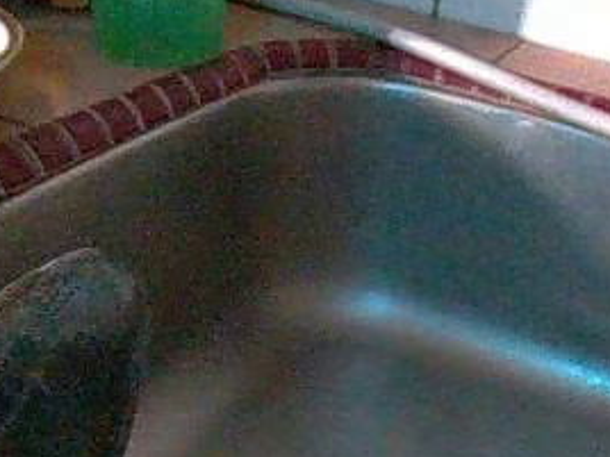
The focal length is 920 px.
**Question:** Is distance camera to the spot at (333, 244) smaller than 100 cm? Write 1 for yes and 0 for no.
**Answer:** 1

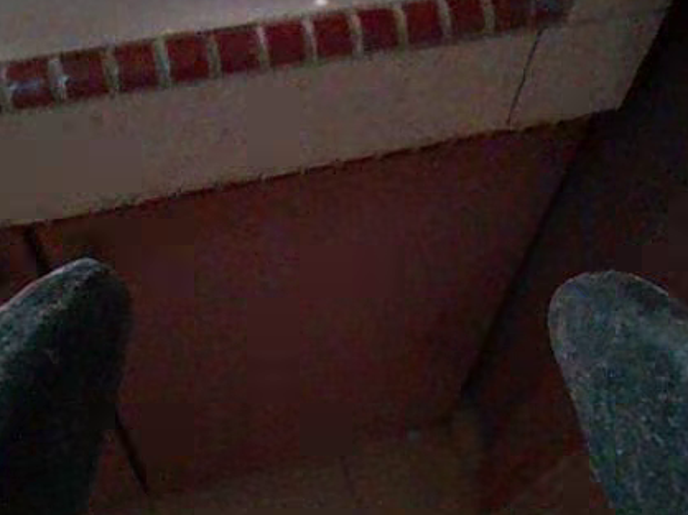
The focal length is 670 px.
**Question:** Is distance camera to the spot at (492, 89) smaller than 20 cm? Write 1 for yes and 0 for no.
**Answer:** 0

